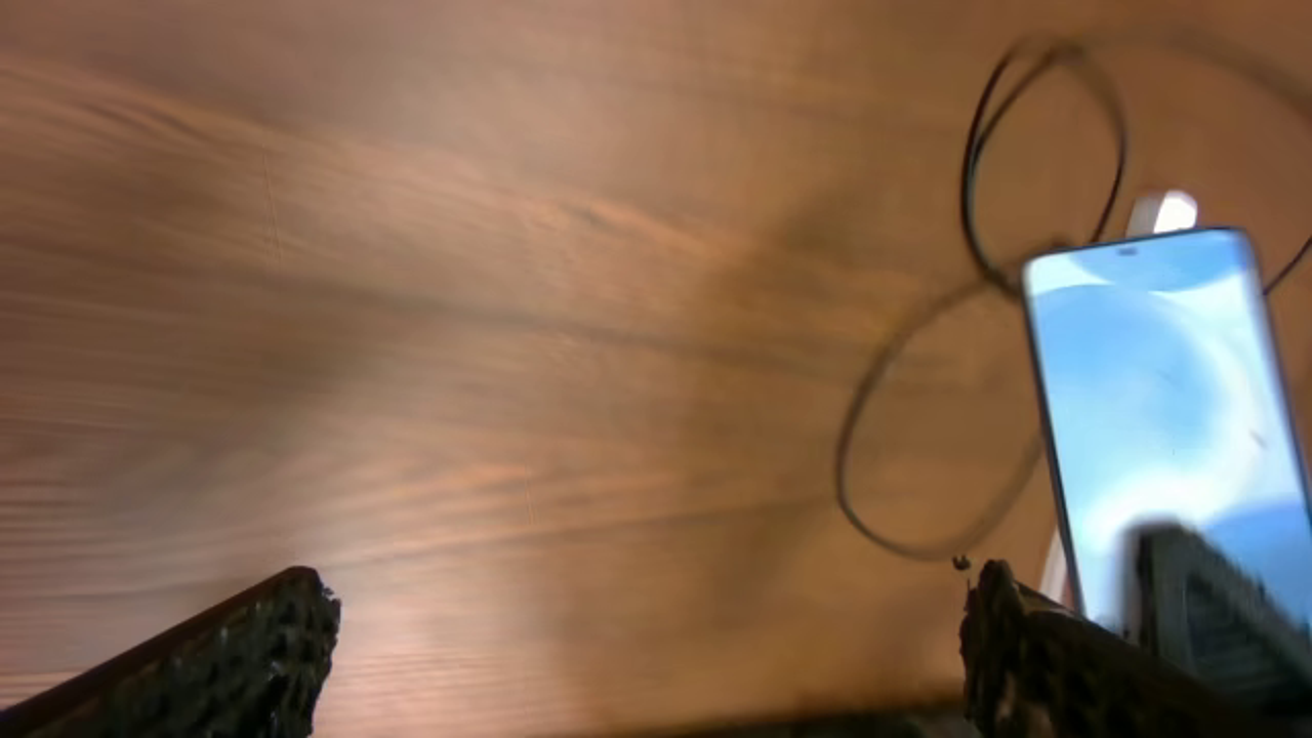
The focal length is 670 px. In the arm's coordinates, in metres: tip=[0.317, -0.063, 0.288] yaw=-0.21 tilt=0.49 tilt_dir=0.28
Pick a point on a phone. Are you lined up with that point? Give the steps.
Phone: pixel (1173, 441)
Going straight down, the gripper lands at: (419, 316)
Gap right in the picture ≈ 0.229 m
Gap up in the picture ≈ -0.024 m
Picture right, in the arm's axes = (cos(yaw), sin(yaw)) = (cos(-0.21), sin(-0.21)) = (0.978, -0.208)
Picture up, in the arm's axes = (-sin(yaw), cos(yaw)) = (0.208, 0.978)
Move = gap right · picture right + gap up · picture up = 0.229 · (0.978, -0.208) + (-0.024) · (0.208, 0.978) = (0.219, -0.071) m
Target = tip + move = (0.317, -0.063) + (0.219, -0.071) = (0.536, -0.134) m
Length of the move = √(0.219² + (-0.071)²) = 0.230 m
Lined up (within 0.02 m)? 0.230 ≥ 0.02, so no
